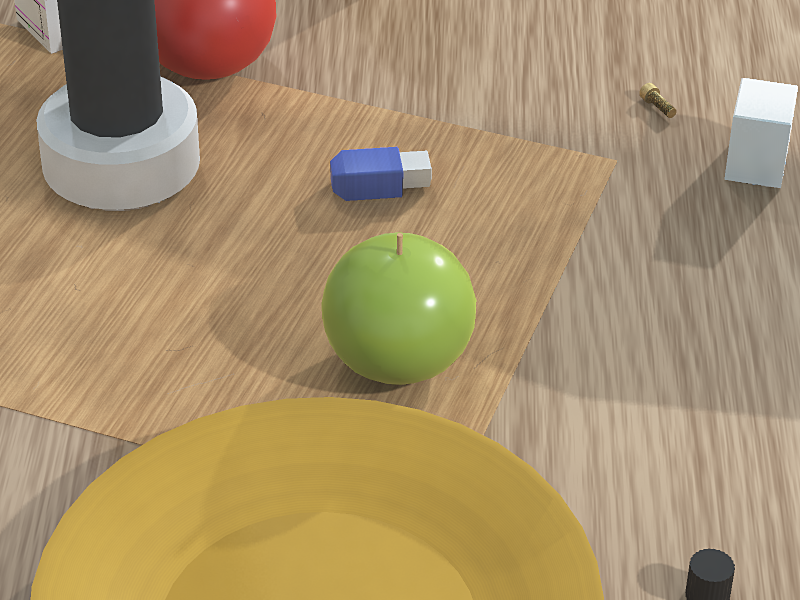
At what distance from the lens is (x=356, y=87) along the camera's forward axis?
42.96 inches

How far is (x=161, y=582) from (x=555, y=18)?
0.46 metres

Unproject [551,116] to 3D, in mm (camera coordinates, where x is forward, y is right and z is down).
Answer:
(1073, 78, -95)

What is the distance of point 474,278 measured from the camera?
3.189ft

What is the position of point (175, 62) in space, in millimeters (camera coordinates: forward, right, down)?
(1067, -115, -122)

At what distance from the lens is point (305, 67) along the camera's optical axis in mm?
1105

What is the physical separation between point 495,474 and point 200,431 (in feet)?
0.40

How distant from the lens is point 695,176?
1035mm

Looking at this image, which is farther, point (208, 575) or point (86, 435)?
point (86, 435)

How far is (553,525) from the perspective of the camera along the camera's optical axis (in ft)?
2.70

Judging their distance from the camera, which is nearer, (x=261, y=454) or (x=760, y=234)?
(x=261, y=454)

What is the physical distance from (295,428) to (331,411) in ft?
0.06

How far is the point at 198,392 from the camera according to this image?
91.1cm

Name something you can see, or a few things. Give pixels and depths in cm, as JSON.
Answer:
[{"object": "plug", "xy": [378, 173], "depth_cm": 100.7}, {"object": "block", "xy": [760, 132], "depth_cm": 100.9}]

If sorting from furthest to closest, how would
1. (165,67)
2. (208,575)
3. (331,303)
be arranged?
(165,67) > (331,303) > (208,575)

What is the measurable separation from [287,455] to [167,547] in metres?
0.07

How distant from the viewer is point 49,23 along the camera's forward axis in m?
1.10

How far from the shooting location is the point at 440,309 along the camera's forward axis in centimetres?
87.9
